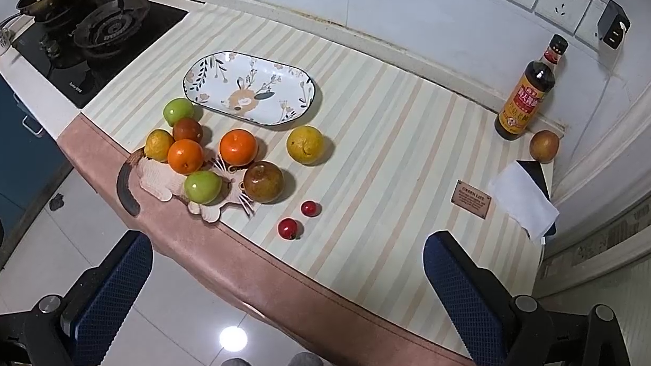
1. How far away does the oval patterned plate sit from the point where this was shot?
66 cm
2. the brown fruit at (262, 180) how wide
6 cm
3. Distance from the brown fruit at (262, 180) to the oval patterned plate at (247, 87)?
24 cm
